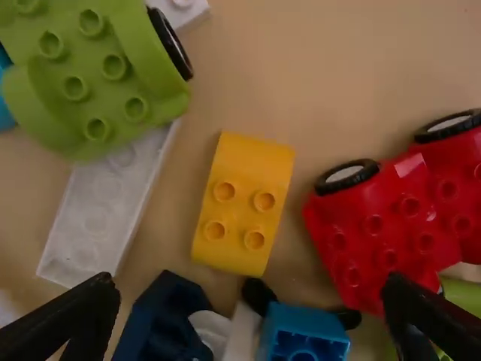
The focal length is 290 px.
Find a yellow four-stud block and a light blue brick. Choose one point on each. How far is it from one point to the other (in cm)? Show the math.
Yellow four-stud block: at (244, 204), depth ≈ 11.8 cm
Light blue brick: at (304, 334), depth ≈ 11.3 cm
Difference in the image plane ≈ 5.5 cm
Depth difference = 11.8 - 11.3 = 0.5 cm
Total distance = sqrt(difference in the image plane^2 + depth difference^2) = sqrt(5.5^2 + 0.5^2) = 5.5 cm
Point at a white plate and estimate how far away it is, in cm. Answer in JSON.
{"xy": [106, 204], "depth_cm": 12.7}
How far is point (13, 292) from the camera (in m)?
0.144
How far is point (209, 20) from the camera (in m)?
0.128
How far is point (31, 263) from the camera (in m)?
0.143
